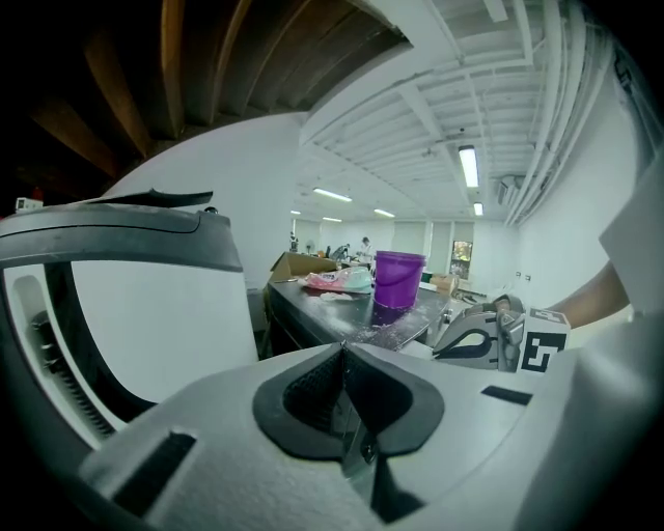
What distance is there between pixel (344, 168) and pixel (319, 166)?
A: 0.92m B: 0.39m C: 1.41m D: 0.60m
D: 0.60m
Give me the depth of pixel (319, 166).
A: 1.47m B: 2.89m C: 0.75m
B: 2.89m
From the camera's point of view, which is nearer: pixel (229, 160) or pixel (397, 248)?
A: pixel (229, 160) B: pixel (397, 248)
A: pixel (229, 160)
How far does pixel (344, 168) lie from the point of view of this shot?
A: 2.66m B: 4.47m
A: 2.66m
